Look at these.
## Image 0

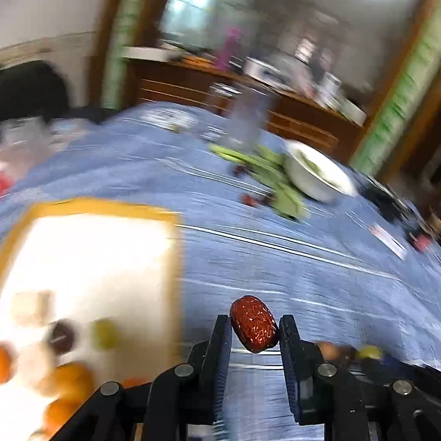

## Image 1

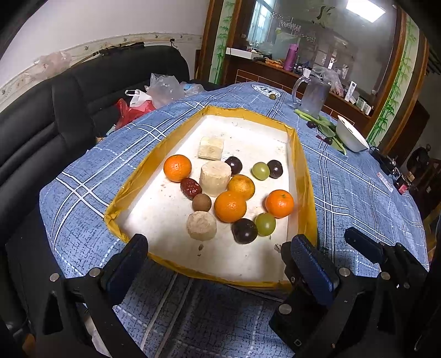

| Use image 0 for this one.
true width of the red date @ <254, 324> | 2 cm |
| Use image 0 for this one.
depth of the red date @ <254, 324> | 12 cm |
